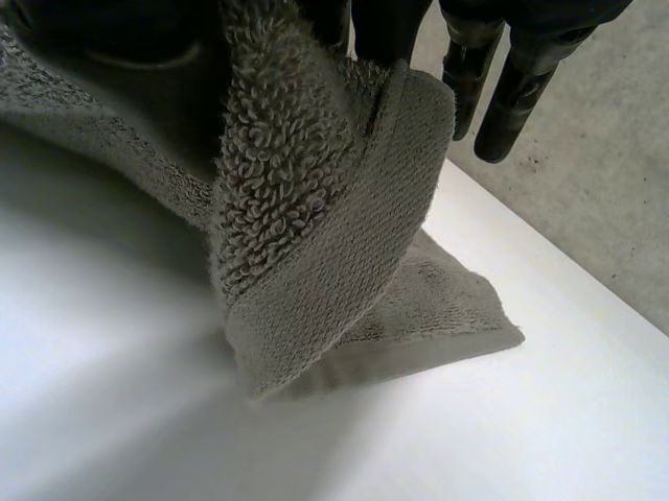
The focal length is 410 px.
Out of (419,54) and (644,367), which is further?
(419,54)

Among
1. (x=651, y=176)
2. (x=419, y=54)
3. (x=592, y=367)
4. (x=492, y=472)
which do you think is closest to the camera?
(x=492, y=472)

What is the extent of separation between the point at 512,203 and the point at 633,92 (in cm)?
20.4

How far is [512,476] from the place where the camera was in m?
0.274

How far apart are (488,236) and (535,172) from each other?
17.0cm

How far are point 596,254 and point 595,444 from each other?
0.338 m

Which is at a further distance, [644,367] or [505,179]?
[505,179]

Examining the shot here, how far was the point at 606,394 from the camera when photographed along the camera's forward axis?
386mm

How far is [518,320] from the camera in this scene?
0.406 meters

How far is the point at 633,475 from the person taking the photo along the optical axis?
12.78 inches

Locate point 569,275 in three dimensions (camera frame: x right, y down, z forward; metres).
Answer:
(0.320, 0.038, 0.549)

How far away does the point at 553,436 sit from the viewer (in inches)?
12.45

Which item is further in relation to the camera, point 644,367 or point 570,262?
point 570,262

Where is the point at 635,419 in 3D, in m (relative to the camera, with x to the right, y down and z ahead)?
(0.282, 0.160, 0.378)

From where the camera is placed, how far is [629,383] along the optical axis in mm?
418

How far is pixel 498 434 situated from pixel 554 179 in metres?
0.439

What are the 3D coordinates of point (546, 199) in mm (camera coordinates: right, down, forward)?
(321, -70, 610)

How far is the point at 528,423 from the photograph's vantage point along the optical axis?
313mm

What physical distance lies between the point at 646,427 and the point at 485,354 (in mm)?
190

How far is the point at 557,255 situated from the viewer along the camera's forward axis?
23.09 inches

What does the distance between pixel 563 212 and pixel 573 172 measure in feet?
0.190

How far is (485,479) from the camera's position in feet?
0.858

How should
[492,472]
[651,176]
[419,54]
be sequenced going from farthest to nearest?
[419,54], [651,176], [492,472]
